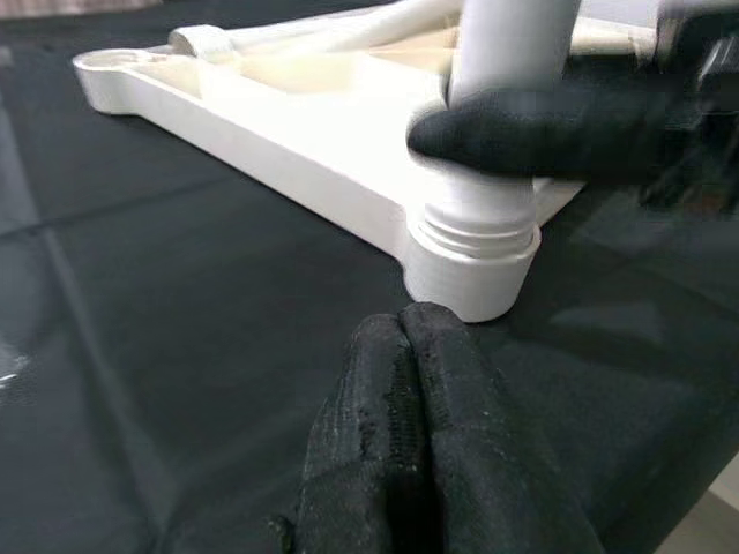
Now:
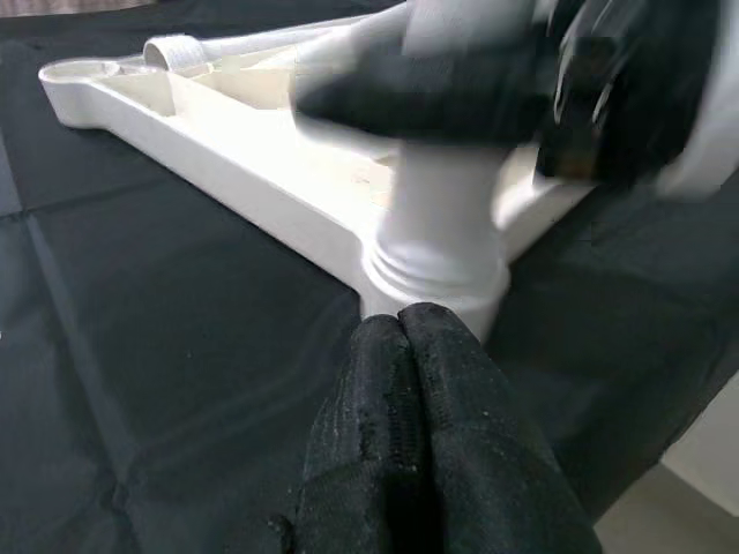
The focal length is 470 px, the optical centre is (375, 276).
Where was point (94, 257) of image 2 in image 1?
[117, 274]
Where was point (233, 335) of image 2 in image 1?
[271, 361]
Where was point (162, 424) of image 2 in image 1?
[201, 463]
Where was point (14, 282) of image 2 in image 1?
[35, 301]
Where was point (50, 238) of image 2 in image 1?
[70, 252]
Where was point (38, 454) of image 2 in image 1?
[69, 499]
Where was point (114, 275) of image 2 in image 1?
[140, 293]
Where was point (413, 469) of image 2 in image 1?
on the gripper
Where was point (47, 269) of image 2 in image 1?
[69, 287]
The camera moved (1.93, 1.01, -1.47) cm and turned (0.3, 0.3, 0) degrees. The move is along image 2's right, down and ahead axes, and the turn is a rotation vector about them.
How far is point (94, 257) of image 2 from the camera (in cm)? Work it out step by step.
Same point in image 1: (117, 274)
Lens distortion: small
Corrected for the turn = (117, 274) rotated by (-0.3, -0.3, 0) degrees = (114, 276)
Disparity in x = 114 − 94 = 20 px
Pixels from centre = 114 − 375 = -261 px
Depth = (focal length × move right − pixels from centre × move ahead) ÷ disparity = (470 × 1.93 − (-261) × (-1.47)) ÷ 20 = (907.1 − 383.67) ÷ 20 = 523.43 ÷ 20 = 26.2 cm
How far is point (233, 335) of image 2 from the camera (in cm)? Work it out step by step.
Same point in image 1: (271, 361)
Lens distortion: small
Corrected for the turn = (271, 361) rotated by (-0.3, -0.3, 0) degrees = (268, 364)
Disparity in x = 268 − 233 = 35 px
Pixels from centre = 268 − 375 = -107 px
Depth = (focal length × move right − pixels from centre × move ahead) ÷ disparity = (470 × 1.93 − (-107) × (-1.47)) ÷ 35 = (907.1 − 157.29) ÷ 35 = 749.81 ÷ 35 = 21.4 cm
